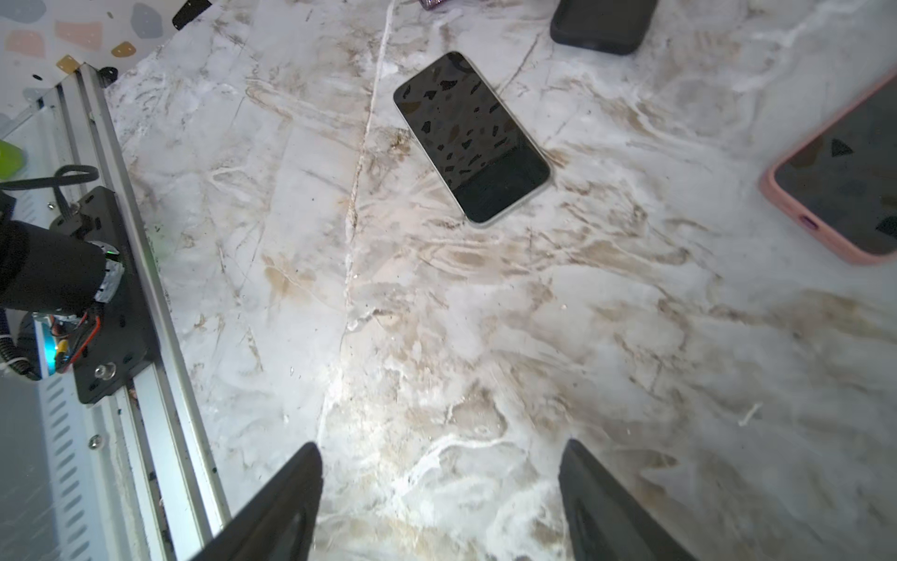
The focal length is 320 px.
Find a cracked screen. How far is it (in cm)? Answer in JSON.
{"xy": [471, 138], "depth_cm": 24.7}
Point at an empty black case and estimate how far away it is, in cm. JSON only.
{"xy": [601, 24], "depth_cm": 25.4}
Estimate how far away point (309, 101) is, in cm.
30.8
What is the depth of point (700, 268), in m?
0.199
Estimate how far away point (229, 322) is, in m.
0.260
